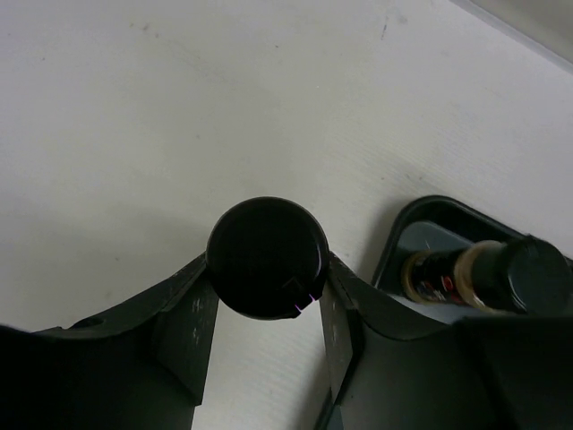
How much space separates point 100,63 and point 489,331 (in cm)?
30.3

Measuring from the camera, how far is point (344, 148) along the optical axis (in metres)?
0.280

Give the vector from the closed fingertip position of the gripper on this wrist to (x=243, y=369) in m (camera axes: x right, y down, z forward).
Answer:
(-0.020, 0.087, 0.091)

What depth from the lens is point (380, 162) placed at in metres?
0.282

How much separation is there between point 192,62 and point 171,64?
17 mm

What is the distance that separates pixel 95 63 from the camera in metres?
0.260

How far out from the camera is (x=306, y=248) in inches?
4.58

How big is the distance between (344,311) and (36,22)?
1.019 feet

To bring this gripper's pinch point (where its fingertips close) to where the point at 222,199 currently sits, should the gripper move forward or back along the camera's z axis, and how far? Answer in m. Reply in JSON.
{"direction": "forward", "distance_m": 0.108}

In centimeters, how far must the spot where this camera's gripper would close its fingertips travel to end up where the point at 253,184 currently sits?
12.2

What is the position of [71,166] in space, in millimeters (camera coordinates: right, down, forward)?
(-148, -38, 245)

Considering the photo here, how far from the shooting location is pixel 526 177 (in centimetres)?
30.3

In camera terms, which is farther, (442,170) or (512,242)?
(442,170)

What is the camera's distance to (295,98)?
11.03 inches

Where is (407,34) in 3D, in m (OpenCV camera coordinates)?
(0.114, -0.165, 0.308)

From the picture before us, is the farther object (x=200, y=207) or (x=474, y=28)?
(x=474, y=28)

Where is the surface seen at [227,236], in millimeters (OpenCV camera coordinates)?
(-17, 5, 117)

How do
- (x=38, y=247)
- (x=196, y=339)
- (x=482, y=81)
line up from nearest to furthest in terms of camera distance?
(x=196, y=339) < (x=38, y=247) < (x=482, y=81)

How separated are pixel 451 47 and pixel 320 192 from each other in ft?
0.617

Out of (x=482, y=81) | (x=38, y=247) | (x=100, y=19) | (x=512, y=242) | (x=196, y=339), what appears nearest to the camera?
(x=196, y=339)

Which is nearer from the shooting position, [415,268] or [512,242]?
[512,242]

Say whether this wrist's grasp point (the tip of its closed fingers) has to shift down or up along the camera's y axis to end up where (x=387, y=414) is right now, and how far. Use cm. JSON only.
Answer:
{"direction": "down", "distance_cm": 2.0}

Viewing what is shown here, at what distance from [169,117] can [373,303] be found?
0.741ft

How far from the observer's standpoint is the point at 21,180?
0.238 metres

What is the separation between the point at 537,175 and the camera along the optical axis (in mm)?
305

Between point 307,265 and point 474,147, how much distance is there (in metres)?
0.256

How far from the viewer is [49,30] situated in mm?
259
